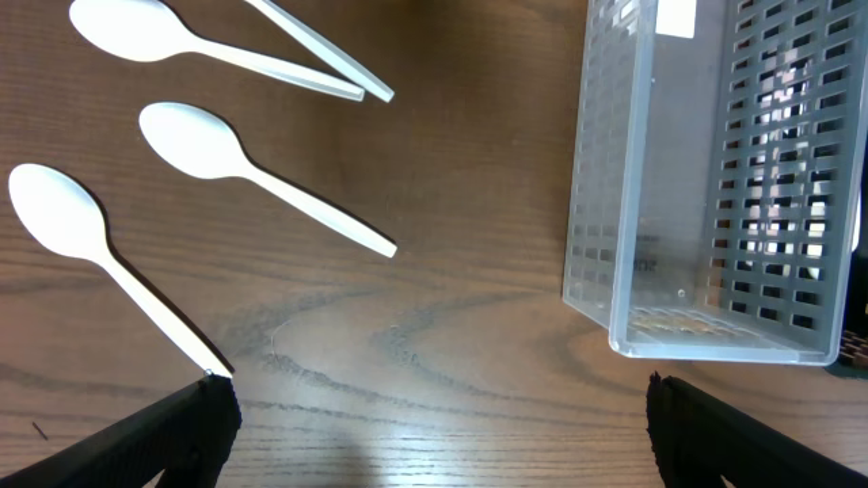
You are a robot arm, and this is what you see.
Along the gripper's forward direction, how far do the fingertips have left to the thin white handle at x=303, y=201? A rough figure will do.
0.18 meters

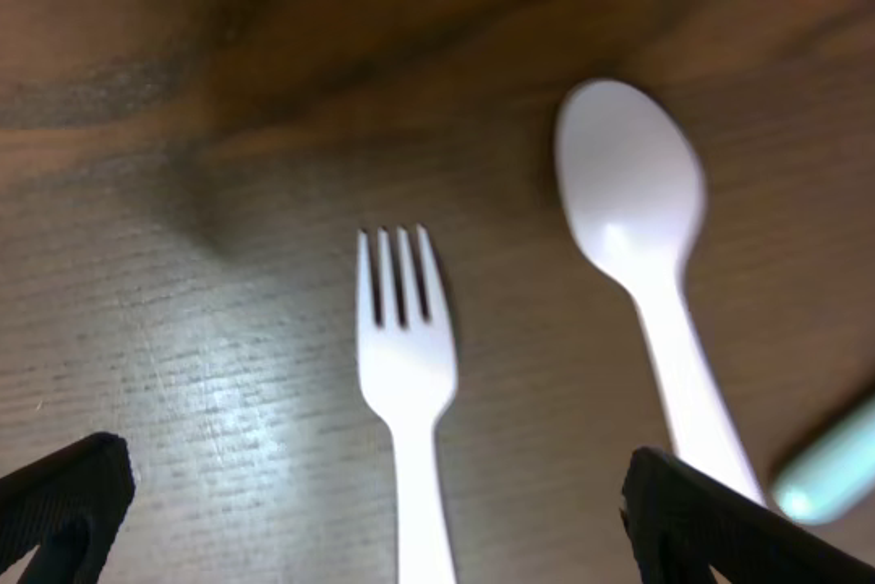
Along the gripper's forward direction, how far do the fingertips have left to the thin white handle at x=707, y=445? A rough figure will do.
0.06 meters

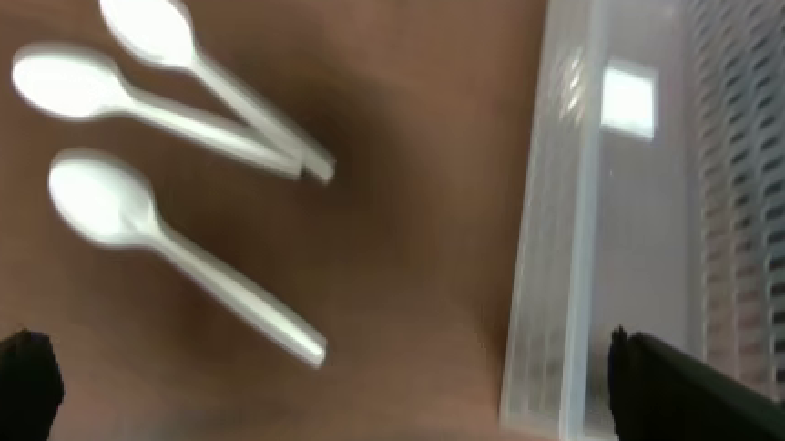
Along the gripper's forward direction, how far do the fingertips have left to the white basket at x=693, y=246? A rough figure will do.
0.22 meters

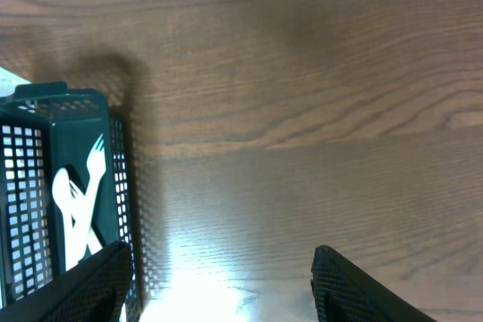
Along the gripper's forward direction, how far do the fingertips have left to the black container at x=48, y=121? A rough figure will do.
0.27 meters

